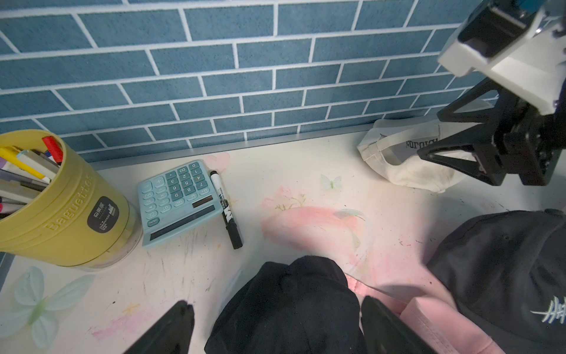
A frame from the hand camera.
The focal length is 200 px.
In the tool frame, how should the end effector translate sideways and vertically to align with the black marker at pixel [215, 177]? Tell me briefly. Go 11.2 centimetres left and 5.7 centimetres down.
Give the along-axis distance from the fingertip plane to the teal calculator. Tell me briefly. 22.1 centimetres from the fingertips.
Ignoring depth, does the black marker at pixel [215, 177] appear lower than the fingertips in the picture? No.
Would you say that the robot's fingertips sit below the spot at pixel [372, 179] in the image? Yes.
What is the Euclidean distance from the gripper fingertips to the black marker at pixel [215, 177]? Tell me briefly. That's about 29.8 centimetres.
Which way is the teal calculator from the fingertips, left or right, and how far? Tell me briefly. Best guess: 15.9 centimetres left.
